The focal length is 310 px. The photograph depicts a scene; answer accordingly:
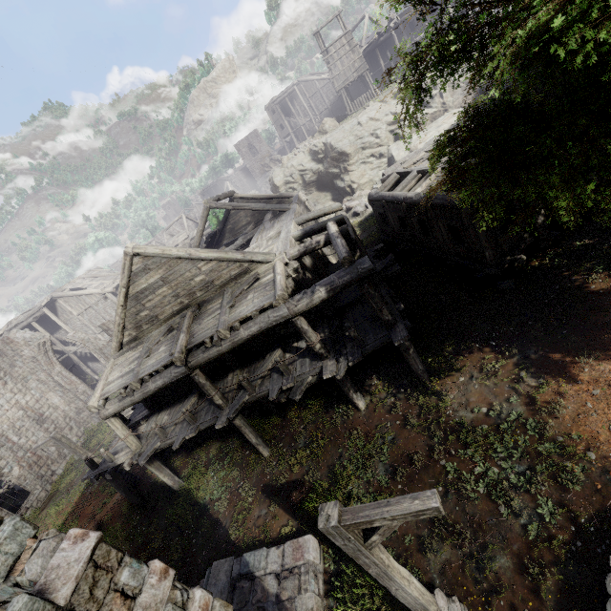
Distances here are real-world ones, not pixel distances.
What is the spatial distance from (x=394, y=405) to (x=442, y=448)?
220cm

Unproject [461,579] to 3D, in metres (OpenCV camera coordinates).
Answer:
(3.25, 5.69, 6.36)

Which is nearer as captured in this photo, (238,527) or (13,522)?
(13,522)

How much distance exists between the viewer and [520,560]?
6.05 meters

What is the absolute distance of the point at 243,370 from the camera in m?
12.6

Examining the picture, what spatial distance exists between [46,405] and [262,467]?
22.4 m

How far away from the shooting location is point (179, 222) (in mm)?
71062

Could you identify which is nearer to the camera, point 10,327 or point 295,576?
point 295,576

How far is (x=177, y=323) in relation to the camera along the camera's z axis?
39.9 ft

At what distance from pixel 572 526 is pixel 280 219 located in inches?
674

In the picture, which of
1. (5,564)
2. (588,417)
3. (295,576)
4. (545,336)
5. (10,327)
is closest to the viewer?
(5,564)

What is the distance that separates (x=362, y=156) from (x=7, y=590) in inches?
1221

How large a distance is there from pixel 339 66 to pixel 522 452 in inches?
1488

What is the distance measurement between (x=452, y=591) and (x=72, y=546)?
7.08 meters

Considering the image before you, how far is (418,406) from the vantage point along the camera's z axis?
990cm

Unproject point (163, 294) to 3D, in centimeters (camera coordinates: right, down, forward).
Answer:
(-558, -43, 1202)

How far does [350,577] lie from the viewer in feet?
24.4

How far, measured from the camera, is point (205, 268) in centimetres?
1145

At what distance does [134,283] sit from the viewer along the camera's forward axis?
11.8m

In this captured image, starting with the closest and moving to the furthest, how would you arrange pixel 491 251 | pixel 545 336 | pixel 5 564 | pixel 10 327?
pixel 5 564 < pixel 545 336 < pixel 491 251 < pixel 10 327

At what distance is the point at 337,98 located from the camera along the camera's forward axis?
1961 inches

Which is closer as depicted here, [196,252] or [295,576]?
[295,576]

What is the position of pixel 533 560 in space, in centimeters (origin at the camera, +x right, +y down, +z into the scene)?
(444, 498, 596)
